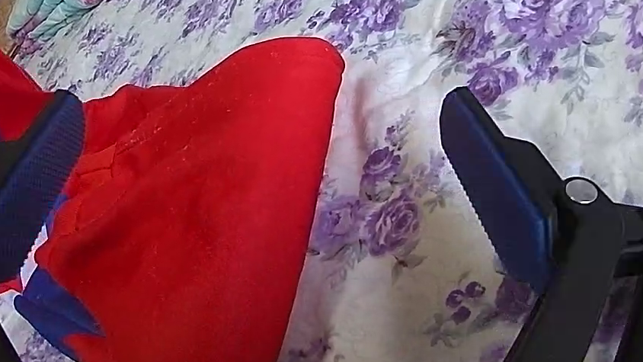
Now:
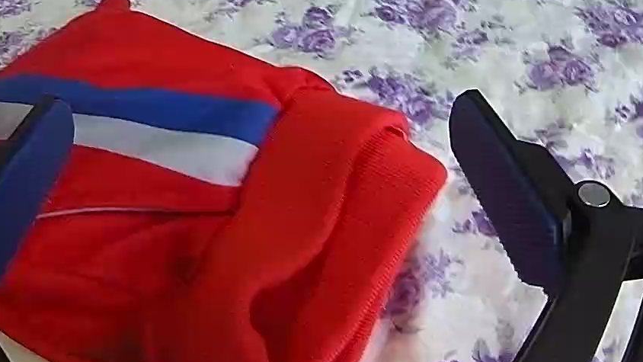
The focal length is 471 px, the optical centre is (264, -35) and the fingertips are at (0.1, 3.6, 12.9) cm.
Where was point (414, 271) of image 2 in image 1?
[408, 191]
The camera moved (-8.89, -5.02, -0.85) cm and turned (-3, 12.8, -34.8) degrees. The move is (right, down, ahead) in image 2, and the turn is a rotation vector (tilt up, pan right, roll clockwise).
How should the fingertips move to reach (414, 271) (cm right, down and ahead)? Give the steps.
Match in image 1: (408, 191)
Lens distortion: too large to triangulate
Depth by eye ≈ 14.9 cm
Right of the camera ≈ 5.9 cm
Down from the camera ≈ 12.0 cm
From the fingertips = (right, down, depth) − fingertips = (5.9, 12.0, 14.9) − (0.1, 3.6, 12.9) = (5.8, 8.4, 2.0) cm
Would closing now pinch that exact spot? no
